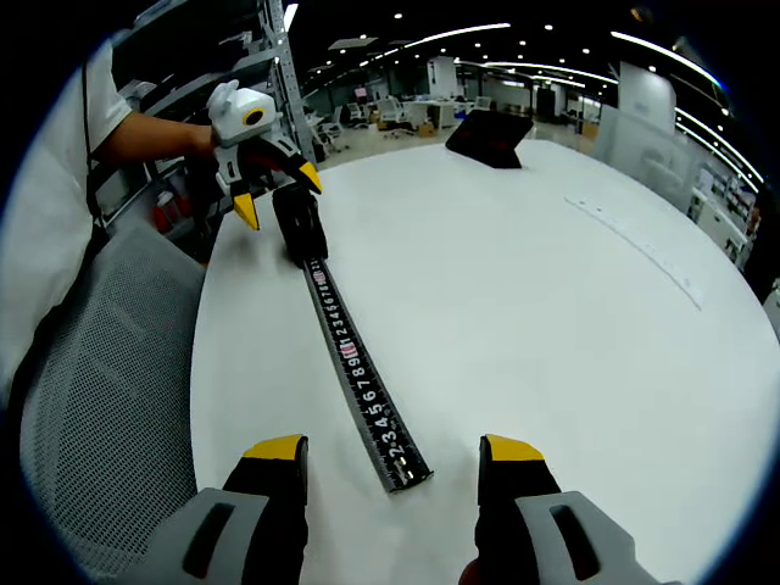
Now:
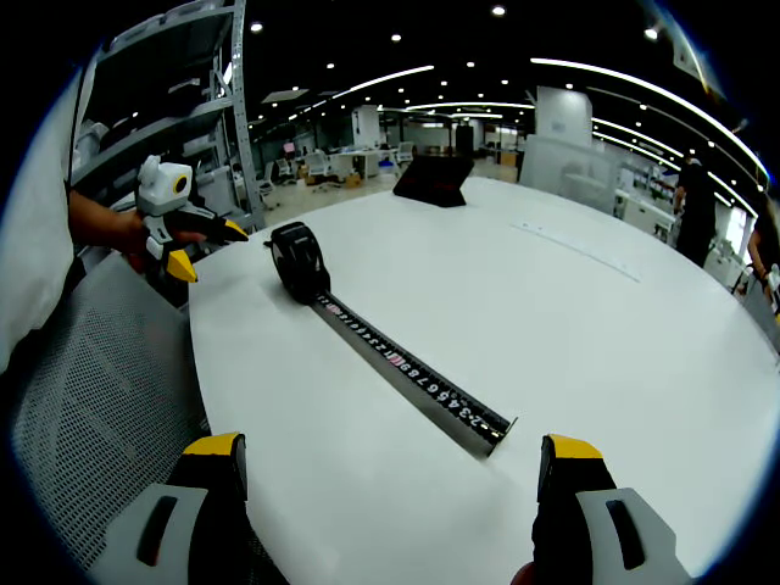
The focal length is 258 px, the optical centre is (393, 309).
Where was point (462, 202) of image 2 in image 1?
[517, 166]
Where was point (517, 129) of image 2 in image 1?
[600, 102]
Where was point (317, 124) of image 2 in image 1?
[390, 72]
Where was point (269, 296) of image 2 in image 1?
[275, 255]
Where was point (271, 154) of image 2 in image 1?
[341, 98]
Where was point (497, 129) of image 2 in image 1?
[580, 98]
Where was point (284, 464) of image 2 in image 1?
[228, 427]
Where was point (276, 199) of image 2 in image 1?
[345, 141]
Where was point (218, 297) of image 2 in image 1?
[235, 250]
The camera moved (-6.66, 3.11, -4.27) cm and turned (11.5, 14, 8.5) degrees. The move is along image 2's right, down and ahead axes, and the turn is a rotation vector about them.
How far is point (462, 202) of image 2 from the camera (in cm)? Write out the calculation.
Match in image 1: (517, 166)
Lens distortion: too large to triangulate
Depth by eye ~ 57.5 cm
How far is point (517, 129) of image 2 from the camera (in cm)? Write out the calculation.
Match in image 1: (600, 102)
Lens distortion: too large to triangulate
Depth by eye ~ 427.2 cm
